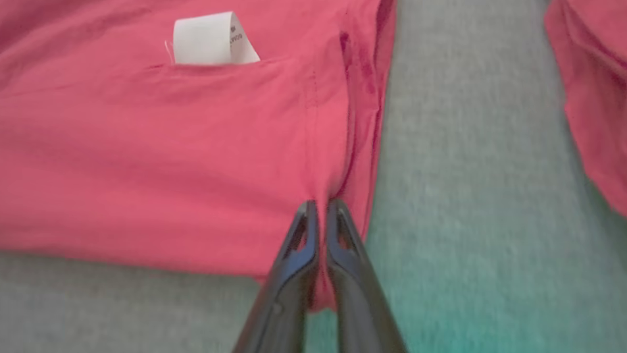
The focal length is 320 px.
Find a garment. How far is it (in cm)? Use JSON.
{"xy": [94, 152], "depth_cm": 13.6}
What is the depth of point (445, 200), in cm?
11.4
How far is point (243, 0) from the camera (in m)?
0.179
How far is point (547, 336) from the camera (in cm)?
9.2
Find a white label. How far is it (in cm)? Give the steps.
Position in the image: (210, 41)
Opposite edges: (173, 40), (247, 37)
Size in pixels = sqrt((247 - 173)^2 + (40 - 37)^2) = 74 px
Physical size ≈ 3.2 cm
Distance = focal length * physical size / size in pixels = 320 * 3.2 / 74 = 13.8 cm
